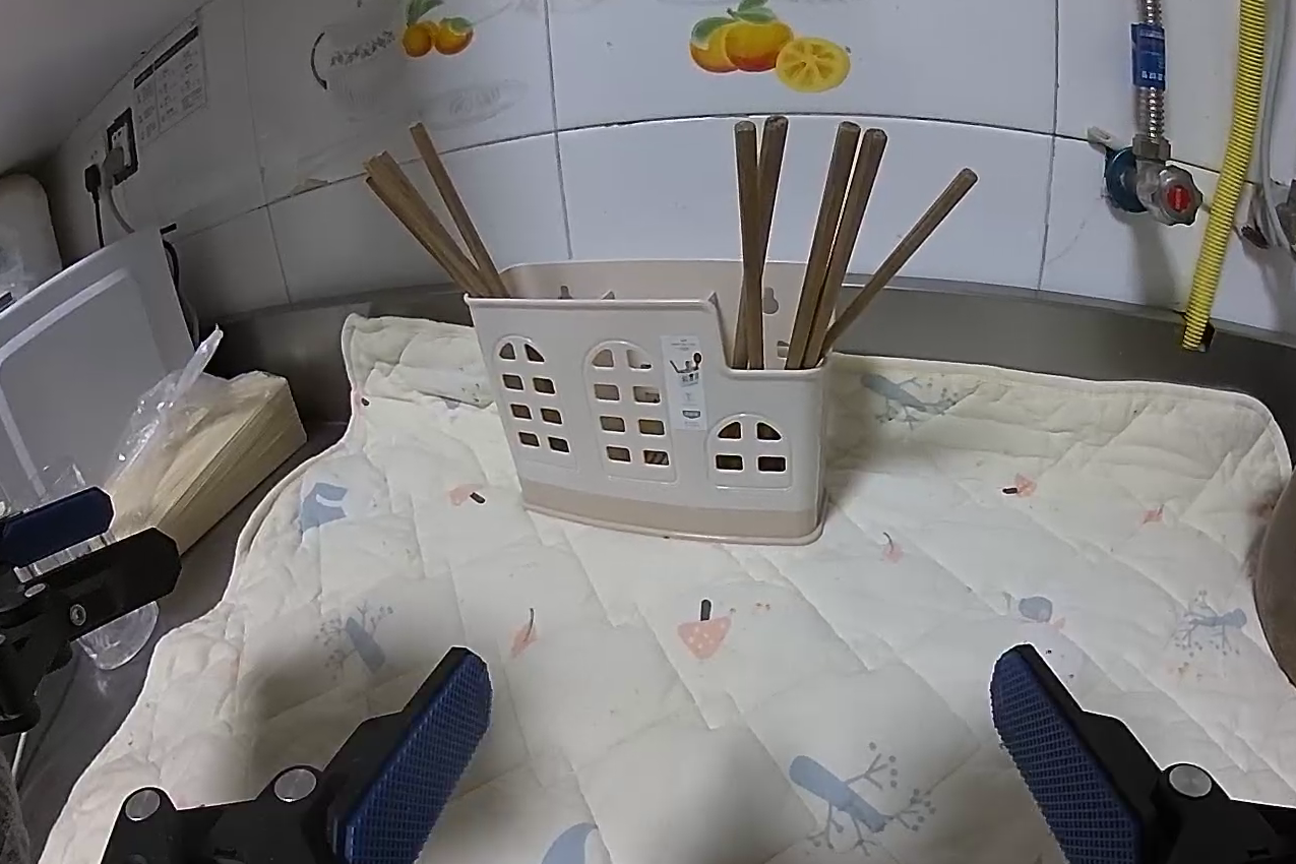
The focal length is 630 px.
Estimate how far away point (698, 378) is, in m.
0.297
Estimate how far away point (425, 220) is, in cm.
27.3
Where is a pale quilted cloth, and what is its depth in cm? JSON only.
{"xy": [768, 802], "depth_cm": 22.2}
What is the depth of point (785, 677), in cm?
27.4
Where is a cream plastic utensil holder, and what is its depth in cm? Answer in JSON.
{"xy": [627, 417], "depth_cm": 32.1}
